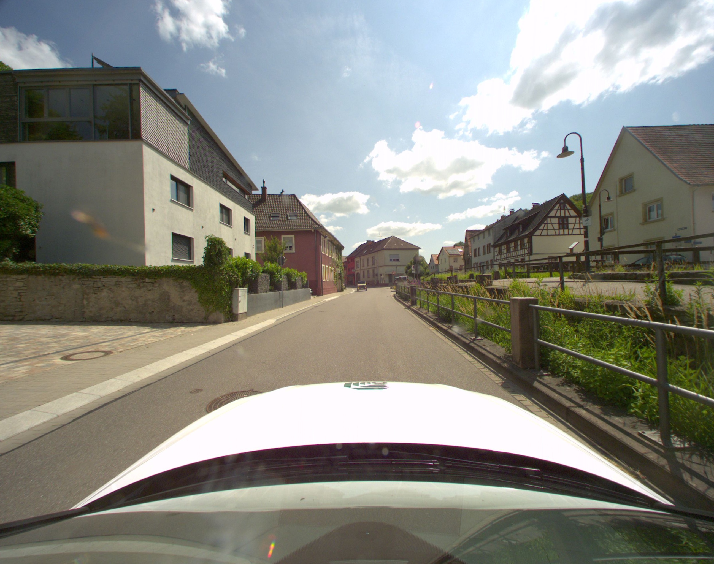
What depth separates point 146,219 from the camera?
11.5m

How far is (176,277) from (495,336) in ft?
33.8

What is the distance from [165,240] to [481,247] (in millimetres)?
53482

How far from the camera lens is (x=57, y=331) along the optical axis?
7.29 metres

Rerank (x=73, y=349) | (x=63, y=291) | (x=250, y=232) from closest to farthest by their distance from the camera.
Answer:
(x=73, y=349)
(x=63, y=291)
(x=250, y=232)

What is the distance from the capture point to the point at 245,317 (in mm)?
11018

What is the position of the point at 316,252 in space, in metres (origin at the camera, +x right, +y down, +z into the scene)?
(-4.94, -3.05, 29.27)

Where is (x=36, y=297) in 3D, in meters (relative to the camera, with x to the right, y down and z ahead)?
(-10.40, 0.52, 8.54)

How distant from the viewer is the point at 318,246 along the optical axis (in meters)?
29.3

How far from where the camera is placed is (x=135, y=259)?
11.3 m

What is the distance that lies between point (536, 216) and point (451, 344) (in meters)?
40.7

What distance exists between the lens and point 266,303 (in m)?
13.9

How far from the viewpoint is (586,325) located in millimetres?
4213

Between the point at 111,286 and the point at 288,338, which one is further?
the point at 111,286

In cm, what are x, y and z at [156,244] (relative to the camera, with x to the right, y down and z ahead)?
(-925, -161, 1201)

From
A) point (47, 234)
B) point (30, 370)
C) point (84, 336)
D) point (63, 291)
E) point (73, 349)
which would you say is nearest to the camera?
point (30, 370)

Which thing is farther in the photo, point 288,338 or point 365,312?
point 365,312

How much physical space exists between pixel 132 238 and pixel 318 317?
852 cm

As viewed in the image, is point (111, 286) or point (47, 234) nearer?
point (111, 286)

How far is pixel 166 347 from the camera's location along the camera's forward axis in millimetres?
6143

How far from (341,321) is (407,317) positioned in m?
2.83

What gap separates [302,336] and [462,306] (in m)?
5.05

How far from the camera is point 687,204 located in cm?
1751
